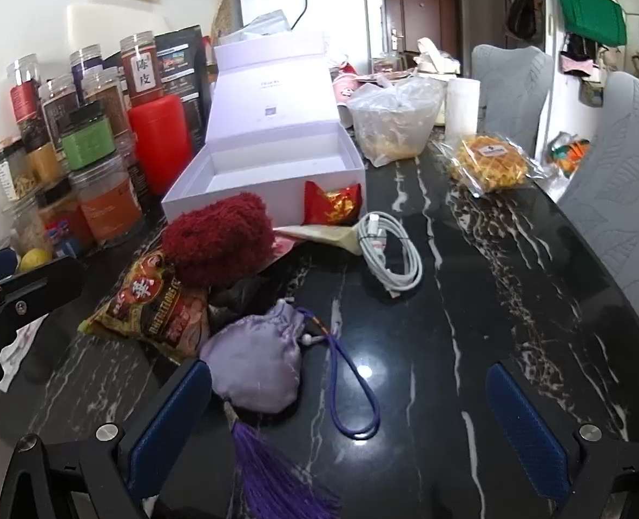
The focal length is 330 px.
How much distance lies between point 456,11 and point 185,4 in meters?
3.550

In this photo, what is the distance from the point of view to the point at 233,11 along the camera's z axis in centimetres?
107.6

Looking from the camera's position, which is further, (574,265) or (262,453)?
(574,265)

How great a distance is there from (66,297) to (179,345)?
0.088 meters

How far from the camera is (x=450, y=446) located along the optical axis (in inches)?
6.09

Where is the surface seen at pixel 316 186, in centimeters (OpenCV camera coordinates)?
(-0.3, -6.8, 30.7)

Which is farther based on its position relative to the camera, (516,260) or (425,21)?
(425,21)

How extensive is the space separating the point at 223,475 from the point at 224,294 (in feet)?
0.389

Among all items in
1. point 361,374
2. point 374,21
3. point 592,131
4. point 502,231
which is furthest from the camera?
point 592,131

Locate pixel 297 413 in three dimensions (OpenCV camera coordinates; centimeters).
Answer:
(-1.5, 9.3, 18.7)

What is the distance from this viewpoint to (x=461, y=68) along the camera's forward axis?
3.186 metres

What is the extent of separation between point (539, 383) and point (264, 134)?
19.41 inches

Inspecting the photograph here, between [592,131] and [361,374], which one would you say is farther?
[592,131]

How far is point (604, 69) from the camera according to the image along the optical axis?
3.863 ft

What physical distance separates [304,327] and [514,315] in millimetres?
162

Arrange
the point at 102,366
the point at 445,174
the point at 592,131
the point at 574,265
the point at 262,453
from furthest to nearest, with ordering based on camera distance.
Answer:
the point at 592,131
the point at 445,174
the point at 574,265
the point at 102,366
the point at 262,453

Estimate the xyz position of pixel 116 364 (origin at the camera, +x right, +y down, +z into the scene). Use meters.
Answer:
(-0.170, 0.085, 0.230)

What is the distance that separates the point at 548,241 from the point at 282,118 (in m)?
0.428

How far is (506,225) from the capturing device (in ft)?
1.046

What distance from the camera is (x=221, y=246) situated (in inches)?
7.61

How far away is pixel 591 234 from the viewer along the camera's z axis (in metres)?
0.461

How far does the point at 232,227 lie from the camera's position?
0.651ft

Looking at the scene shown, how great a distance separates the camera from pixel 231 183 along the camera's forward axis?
484 millimetres
